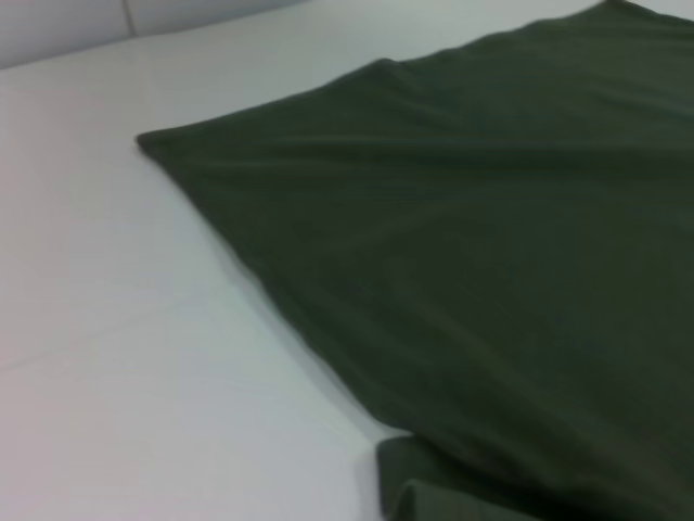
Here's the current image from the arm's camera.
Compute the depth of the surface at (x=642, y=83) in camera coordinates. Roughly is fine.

53cm

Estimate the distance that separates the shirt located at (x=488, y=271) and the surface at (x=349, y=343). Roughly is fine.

9cm

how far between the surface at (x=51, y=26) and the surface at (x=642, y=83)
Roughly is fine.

66cm

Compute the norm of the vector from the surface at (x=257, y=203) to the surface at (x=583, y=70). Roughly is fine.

32cm

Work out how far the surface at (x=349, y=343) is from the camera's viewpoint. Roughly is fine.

31cm

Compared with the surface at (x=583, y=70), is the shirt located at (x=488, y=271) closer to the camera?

yes

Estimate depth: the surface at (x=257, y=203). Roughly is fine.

44cm

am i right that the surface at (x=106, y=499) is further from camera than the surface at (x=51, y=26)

no

